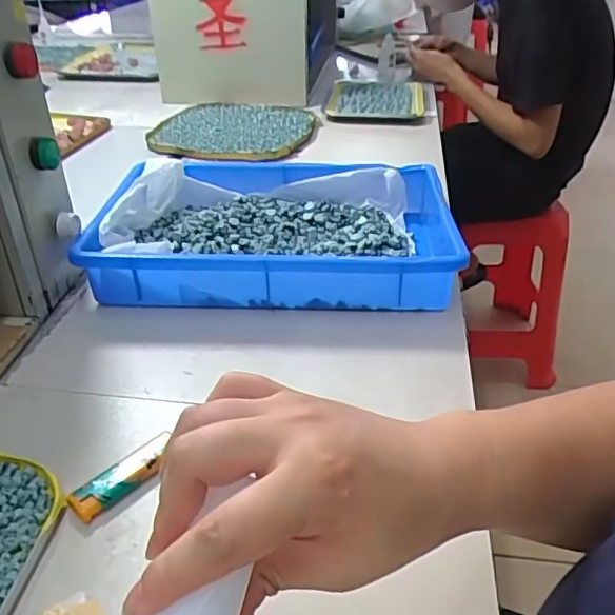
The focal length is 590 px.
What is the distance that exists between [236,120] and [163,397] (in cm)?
73.5

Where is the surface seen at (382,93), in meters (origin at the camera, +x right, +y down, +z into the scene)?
(0.155, -0.442, 1.216)

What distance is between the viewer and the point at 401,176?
0.709 meters

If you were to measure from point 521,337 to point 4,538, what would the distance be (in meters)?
1.469

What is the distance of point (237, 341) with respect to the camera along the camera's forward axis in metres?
0.525

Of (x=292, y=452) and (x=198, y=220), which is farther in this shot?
(x=198, y=220)

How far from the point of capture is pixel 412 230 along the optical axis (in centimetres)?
70.8

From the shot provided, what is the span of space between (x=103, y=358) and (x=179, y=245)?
167mm

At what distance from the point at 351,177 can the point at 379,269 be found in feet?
0.748

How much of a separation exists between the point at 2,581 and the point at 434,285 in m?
0.397

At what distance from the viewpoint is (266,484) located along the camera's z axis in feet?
0.641

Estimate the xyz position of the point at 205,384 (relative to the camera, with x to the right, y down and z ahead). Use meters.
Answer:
(-0.083, 0.063, 0.478)

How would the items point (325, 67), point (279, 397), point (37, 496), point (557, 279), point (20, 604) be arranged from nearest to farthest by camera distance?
point (279, 397) < point (20, 604) < point (37, 496) < point (325, 67) < point (557, 279)

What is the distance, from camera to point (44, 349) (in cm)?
51.6

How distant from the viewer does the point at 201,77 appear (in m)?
1.200

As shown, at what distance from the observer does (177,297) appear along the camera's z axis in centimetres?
56.6

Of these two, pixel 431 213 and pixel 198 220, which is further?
pixel 431 213

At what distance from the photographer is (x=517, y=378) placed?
1665 mm

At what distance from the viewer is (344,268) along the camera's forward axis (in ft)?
1.723

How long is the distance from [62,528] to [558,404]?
0.303 m

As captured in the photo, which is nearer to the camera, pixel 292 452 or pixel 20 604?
pixel 292 452

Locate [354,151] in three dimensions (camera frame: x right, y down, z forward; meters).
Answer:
(0.083, -0.278, 1.048)

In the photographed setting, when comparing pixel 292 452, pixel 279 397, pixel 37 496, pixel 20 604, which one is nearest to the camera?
pixel 292 452
